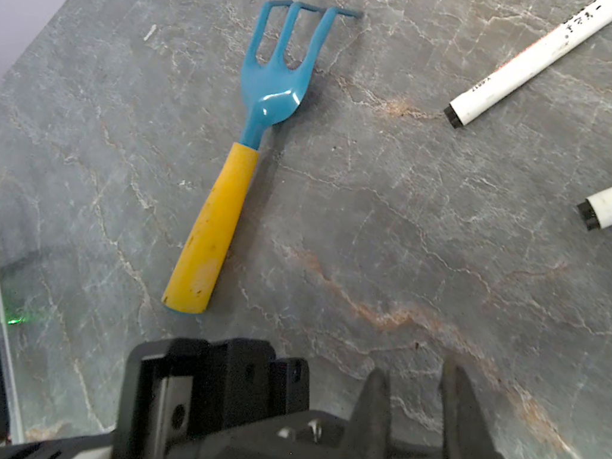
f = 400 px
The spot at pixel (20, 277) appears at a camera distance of 422 millimeters.
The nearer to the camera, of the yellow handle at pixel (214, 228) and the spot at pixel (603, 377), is the spot at pixel (603, 377).
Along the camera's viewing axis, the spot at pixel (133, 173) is 364 millimeters out.
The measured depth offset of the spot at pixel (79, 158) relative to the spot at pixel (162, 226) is 81 millimeters.
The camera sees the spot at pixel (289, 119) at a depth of 278 millimeters.
